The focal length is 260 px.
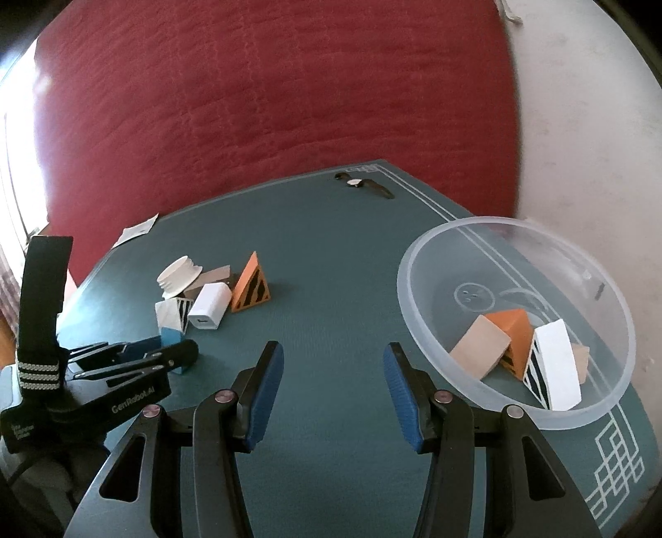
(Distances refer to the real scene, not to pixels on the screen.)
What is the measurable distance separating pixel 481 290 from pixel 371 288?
0.102 metres

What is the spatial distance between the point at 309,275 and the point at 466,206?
0.666m

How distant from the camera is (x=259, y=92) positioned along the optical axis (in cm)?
46.7

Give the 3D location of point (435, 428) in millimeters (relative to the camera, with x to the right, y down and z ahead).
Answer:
(33, 46, 65)

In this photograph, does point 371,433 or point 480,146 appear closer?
point 371,433

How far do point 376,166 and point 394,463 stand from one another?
23.04 inches

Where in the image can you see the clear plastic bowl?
[413, 297]

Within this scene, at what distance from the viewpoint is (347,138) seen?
562 millimetres

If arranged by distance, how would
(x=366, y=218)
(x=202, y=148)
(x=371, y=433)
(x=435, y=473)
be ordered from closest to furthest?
(x=435, y=473), (x=371, y=433), (x=366, y=218), (x=202, y=148)

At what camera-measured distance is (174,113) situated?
449 millimetres

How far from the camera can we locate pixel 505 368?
0.457 ft

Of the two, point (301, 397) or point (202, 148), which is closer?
point (301, 397)

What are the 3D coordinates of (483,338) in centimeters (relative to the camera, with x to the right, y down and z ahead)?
(9.8, 3.7, 14.1)

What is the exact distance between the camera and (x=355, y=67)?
1.493ft

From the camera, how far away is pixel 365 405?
144 millimetres

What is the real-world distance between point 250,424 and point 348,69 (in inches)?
26.79

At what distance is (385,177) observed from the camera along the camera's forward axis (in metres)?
0.480

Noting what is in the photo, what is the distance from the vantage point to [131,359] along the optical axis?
0.155m
